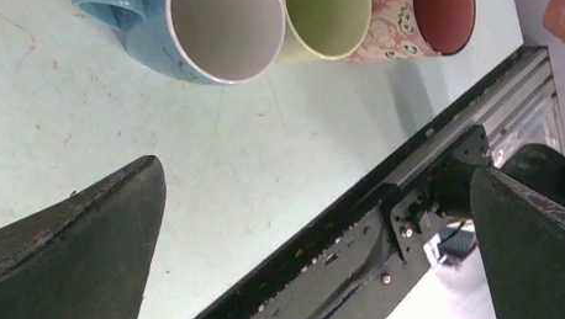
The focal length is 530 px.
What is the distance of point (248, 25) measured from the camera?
1.132 feet

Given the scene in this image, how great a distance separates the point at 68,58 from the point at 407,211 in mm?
369

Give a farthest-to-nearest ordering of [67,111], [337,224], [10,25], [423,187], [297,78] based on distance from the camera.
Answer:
1. [423,187]
2. [337,224]
3. [297,78]
4. [67,111]
5. [10,25]

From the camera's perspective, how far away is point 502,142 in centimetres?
69.1

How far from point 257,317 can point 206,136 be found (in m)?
0.166

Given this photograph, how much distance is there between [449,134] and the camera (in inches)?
24.45

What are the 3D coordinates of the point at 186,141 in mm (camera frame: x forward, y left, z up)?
(418, 73, 15)

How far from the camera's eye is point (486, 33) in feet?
2.156

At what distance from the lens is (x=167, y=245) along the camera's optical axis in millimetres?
416

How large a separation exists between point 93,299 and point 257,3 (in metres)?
0.262

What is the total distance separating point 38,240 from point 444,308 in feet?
2.022

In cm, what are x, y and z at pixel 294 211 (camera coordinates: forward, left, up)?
(48.9, -1.2, -4.6)

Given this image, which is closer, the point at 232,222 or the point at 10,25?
the point at 10,25

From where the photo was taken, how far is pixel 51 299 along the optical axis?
3.71 inches

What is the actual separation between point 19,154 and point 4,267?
294 millimetres

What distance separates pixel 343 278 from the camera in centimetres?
52.9

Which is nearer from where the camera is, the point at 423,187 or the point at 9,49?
the point at 9,49

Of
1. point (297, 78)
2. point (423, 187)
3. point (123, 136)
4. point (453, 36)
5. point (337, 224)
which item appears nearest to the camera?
point (123, 136)

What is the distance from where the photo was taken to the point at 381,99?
0.549 meters

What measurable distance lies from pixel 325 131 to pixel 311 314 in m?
0.172

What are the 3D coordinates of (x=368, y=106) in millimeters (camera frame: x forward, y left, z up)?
(536, -88, 55)

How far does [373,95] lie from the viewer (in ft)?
1.771

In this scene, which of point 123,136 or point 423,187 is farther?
point 423,187
